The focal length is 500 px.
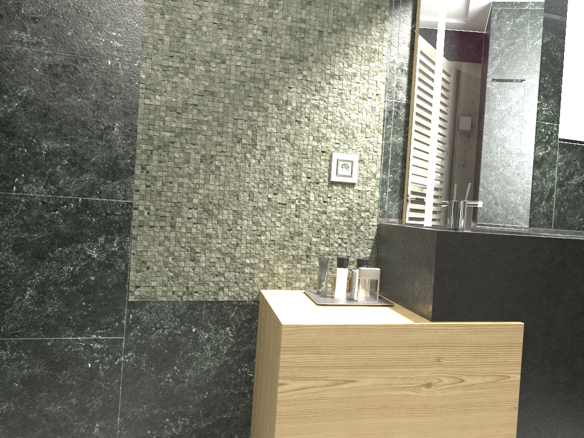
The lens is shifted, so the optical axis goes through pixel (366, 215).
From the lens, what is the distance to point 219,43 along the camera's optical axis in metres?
2.09

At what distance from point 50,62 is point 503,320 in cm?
197

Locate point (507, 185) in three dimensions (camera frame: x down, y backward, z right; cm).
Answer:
(-15, -249, 71)

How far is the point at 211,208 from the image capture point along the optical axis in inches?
82.5

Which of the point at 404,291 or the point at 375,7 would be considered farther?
the point at 375,7

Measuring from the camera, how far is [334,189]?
2.26 metres

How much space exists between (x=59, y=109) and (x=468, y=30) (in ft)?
5.94

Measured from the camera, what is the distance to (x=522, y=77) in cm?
250

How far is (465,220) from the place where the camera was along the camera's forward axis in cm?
232

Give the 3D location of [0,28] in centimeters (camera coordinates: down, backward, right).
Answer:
(-69, -185, -136)

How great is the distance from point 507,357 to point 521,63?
58.0 inches

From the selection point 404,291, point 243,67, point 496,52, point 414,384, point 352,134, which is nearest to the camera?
point 414,384

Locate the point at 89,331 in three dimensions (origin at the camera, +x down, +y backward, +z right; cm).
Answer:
(46, -197, -110)

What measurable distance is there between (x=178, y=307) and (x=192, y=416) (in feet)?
1.53

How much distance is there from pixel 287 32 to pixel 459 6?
0.84 meters

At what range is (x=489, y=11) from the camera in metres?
2.44

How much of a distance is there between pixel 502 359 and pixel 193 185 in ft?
4.60

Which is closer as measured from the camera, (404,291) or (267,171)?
(404,291)

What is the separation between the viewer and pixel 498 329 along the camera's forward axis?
181 centimetres

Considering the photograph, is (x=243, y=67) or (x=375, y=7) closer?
(x=243, y=67)

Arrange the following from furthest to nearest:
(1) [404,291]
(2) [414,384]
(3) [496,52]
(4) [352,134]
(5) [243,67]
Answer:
(3) [496,52], (4) [352,134], (5) [243,67], (1) [404,291], (2) [414,384]

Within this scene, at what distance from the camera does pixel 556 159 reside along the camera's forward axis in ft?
8.65

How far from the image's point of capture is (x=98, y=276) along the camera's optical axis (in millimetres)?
1974
